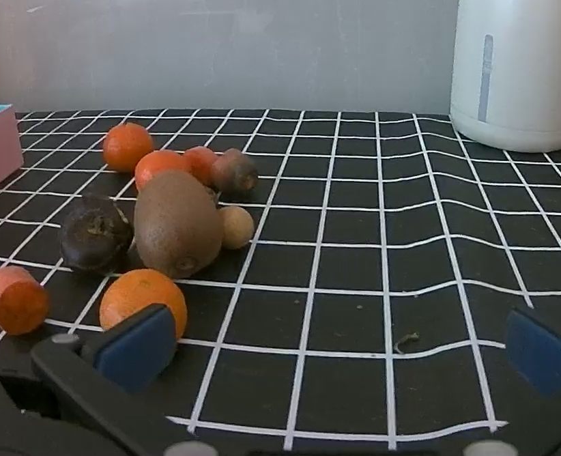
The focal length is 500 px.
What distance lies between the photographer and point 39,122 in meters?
0.535

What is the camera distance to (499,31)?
36.8 cm

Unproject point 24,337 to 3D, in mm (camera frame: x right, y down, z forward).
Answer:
(-130, 56, 229)

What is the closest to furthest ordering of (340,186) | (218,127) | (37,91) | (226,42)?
(340,186)
(218,127)
(226,42)
(37,91)

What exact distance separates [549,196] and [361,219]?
0.475ft

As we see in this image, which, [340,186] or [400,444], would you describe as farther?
[340,186]

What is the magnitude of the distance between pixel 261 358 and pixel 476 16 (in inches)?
13.25

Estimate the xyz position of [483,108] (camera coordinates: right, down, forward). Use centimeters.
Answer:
(17.3, -10.2, 40.2)

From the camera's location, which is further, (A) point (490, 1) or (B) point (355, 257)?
(A) point (490, 1)

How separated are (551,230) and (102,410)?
0.987 feet

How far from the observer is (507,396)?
0.177m

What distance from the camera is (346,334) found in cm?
22.9

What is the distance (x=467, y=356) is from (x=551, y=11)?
12.04 inches

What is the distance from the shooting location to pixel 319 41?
1.674 ft

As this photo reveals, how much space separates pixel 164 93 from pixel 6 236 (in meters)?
0.306

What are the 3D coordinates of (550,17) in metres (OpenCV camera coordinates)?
(0.217, -0.171, 0.345)

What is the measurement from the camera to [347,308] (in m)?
0.244

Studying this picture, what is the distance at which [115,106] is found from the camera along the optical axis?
0.588m

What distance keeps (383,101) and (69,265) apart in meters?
0.379

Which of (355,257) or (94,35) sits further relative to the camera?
(94,35)

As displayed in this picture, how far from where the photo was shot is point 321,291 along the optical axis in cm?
25.9

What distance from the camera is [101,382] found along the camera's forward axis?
3.02 inches

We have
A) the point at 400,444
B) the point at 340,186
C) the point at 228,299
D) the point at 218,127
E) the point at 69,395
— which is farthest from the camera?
the point at 218,127
